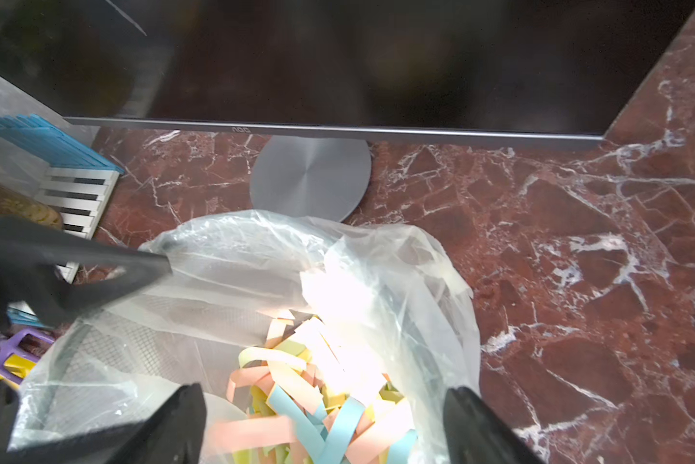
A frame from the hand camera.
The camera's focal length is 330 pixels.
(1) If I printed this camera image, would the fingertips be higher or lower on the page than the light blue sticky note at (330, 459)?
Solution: The fingertips are higher in the camera image.
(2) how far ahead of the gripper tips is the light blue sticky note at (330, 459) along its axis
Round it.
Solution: That'd be 0.11 m.
